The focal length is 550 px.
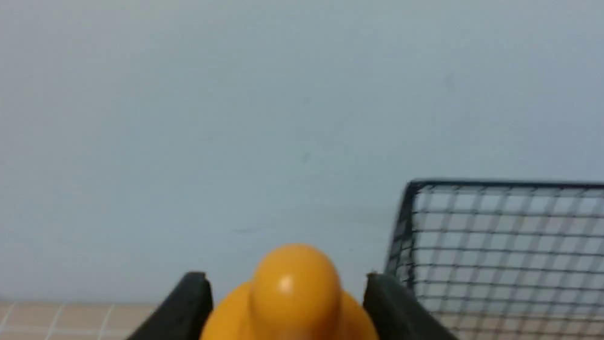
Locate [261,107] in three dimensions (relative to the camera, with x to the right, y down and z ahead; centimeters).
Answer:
(-3.2, -4.8, 42.3)

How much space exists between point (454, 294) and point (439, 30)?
0.859 ft

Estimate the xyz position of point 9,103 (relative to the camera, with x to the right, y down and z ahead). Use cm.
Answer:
(-22.8, -5.2, 42.1)

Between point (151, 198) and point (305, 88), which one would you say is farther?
point (151, 198)

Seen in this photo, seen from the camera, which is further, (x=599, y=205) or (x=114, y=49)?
(x=599, y=205)

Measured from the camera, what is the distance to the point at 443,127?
432mm

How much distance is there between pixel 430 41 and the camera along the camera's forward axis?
0.392 metres

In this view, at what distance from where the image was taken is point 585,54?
39.8cm

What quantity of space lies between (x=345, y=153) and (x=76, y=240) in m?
0.262

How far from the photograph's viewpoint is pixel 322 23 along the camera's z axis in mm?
384

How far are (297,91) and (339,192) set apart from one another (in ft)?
0.333

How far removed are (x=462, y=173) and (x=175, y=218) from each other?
9.86 inches

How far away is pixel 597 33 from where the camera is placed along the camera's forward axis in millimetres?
388

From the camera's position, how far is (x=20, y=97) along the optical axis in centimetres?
41.8

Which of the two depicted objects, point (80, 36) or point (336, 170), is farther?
point (336, 170)

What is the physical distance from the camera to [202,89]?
414 millimetres

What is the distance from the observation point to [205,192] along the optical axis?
471 millimetres

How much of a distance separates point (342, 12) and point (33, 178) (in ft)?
0.964

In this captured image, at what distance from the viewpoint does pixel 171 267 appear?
520 mm

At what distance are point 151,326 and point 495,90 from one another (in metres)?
0.375

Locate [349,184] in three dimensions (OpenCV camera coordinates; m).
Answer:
(0.040, 0.013, 0.465)
